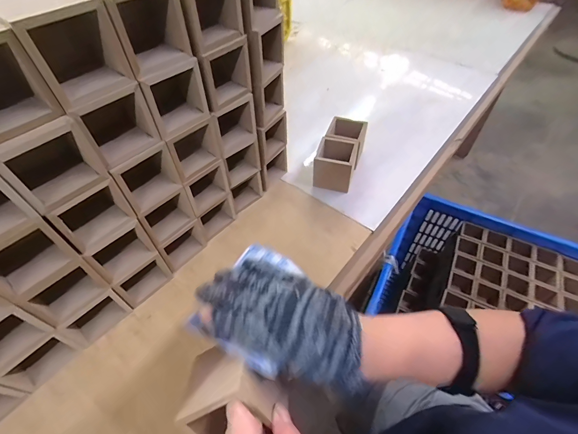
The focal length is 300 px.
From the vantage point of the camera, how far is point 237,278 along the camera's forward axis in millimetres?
272

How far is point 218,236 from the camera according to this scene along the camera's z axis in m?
0.453

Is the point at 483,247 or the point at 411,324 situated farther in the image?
the point at 483,247

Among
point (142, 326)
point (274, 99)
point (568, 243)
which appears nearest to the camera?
point (142, 326)

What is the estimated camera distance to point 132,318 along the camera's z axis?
1.235 feet

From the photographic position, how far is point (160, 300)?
15.40 inches

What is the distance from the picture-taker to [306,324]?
23.4cm

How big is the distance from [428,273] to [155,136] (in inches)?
35.77

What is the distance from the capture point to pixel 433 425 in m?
0.381

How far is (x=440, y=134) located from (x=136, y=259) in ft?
1.933

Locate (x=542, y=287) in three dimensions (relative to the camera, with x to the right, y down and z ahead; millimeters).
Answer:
(628, 174, 748)

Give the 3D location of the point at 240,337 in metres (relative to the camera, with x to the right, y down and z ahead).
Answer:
(-0.037, 0.094, 0.234)

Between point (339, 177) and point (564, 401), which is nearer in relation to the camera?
point (564, 401)

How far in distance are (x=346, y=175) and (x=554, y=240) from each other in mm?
694

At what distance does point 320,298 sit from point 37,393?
0.323 metres

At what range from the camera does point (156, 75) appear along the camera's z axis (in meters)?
0.270

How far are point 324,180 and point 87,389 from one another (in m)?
0.405

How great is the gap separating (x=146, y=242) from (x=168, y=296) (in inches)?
3.38

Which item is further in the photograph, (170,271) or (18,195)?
(170,271)

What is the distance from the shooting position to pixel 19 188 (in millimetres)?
228

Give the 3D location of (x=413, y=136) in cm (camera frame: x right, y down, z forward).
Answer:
(26.6, -17.2, 64.6)

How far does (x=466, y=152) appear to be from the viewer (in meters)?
1.496

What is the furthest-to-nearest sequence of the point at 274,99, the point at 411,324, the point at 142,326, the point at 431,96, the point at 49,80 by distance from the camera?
the point at 431,96
the point at 274,99
the point at 142,326
the point at 411,324
the point at 49,80
